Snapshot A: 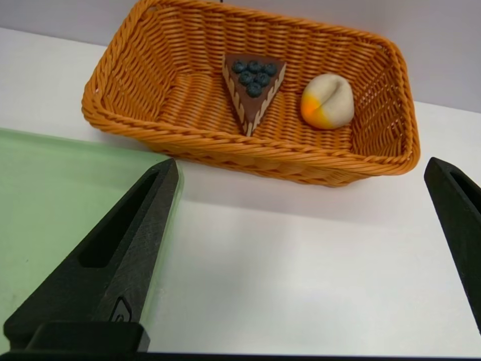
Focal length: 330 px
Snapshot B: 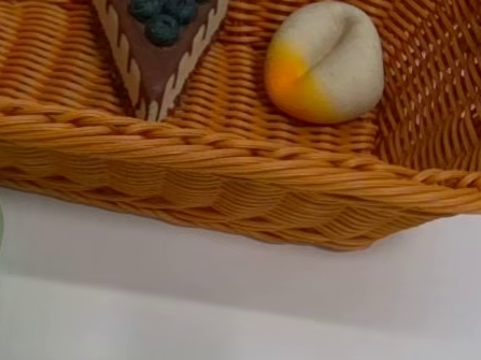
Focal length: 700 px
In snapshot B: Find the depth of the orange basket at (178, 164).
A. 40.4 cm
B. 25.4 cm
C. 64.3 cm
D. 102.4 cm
B.
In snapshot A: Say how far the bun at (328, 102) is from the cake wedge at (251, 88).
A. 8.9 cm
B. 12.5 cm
A.
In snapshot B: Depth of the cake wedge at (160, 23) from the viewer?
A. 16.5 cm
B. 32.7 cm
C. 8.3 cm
B.
